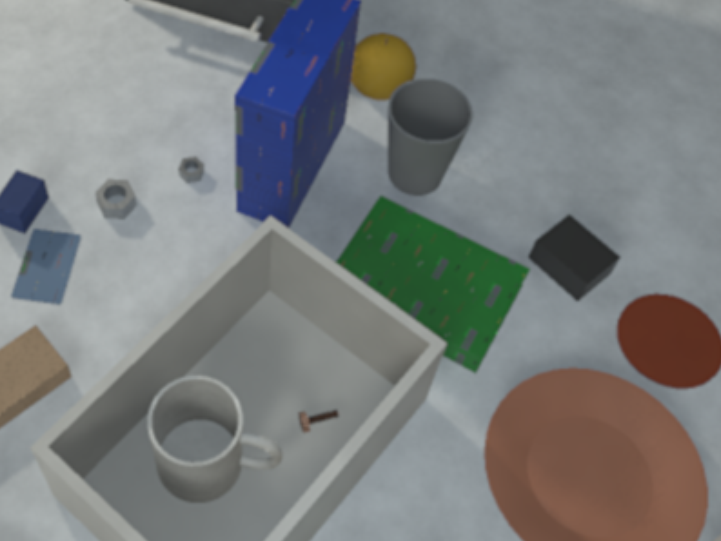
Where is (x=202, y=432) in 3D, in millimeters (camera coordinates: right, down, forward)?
(-148, 152, 928)

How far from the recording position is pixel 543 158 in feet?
3.750

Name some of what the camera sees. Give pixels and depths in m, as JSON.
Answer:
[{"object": "block", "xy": [572, 256], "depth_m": 1.035}, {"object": "cup", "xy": [425, 120], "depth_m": 1.086}, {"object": "box", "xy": [0, 387], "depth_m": 0.906}]

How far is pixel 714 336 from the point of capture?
104.1 centimetres

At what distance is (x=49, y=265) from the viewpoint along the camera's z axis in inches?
39.63

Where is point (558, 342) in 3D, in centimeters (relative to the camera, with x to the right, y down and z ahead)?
(19.5, 6.9, 102.4)

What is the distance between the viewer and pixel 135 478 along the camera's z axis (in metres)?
0.903

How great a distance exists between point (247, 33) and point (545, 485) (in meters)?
0.588

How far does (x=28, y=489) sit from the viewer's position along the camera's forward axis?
35.02 inches

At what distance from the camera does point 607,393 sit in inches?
38.81

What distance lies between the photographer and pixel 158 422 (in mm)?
874

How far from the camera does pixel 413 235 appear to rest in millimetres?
1032
